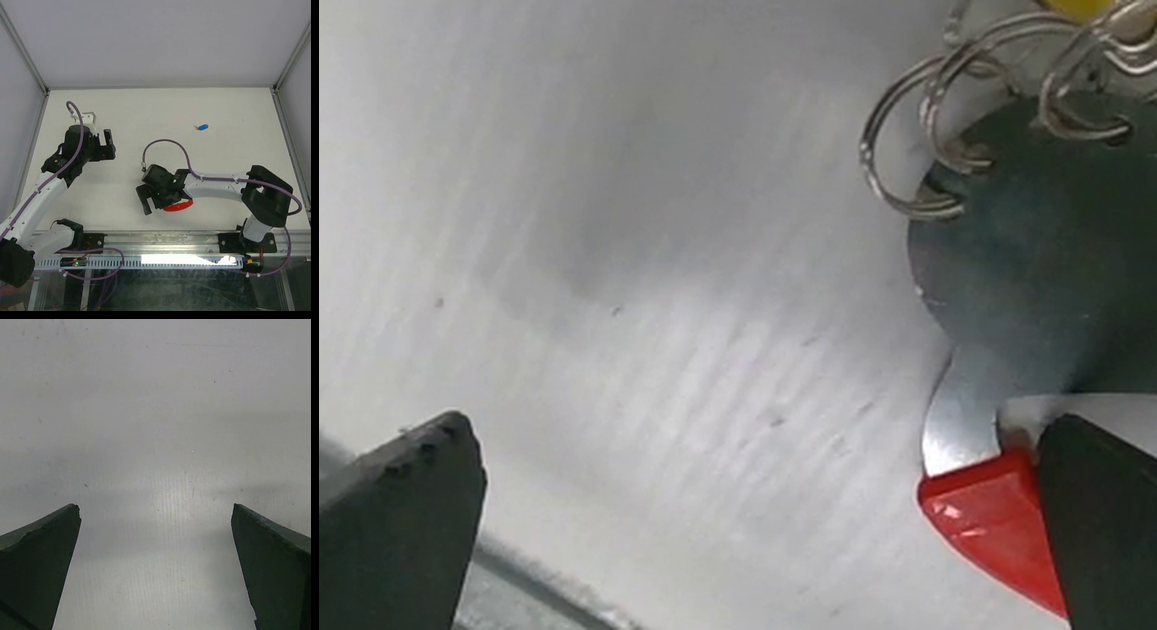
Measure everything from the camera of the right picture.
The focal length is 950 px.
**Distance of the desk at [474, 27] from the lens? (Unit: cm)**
14.3 cm

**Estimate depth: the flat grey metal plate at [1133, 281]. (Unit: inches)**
5.2 in

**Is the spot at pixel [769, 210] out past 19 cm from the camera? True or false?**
false

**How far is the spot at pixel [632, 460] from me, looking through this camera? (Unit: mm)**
179 mm

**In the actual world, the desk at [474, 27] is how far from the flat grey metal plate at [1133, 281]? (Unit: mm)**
103 mm

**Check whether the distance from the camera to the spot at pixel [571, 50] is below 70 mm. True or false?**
false

